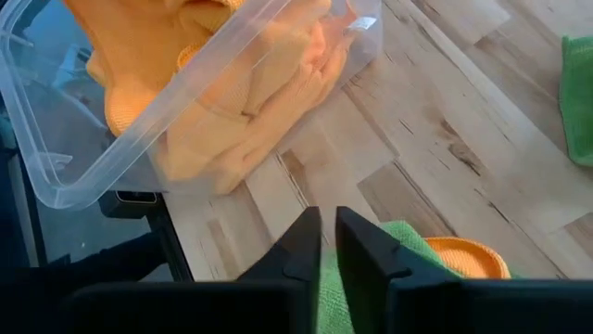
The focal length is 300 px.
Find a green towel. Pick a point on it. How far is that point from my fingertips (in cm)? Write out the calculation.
Where the fingertips would meet: pixel (331, 219), depth ≈ 10.9 cm
Green towel: pixel (577, 47), depth ≈ 19.6 cm
Forward = object depth - fingertip depth = 19.6 - 10.9 = 8.7 cm
Right of the fingertips ≈ 16.9 cm
Down from the fingertips ≈ -9.7 cm
Total distance = √(forward² + right² + down²) = √(8.7² + 16.9² + (-9.7)²) = 21.3 cm
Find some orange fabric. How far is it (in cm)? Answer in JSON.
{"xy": [470, 258], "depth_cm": 19.5}
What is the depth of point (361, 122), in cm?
26.5
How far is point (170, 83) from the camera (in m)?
0.15
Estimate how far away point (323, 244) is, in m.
0.26
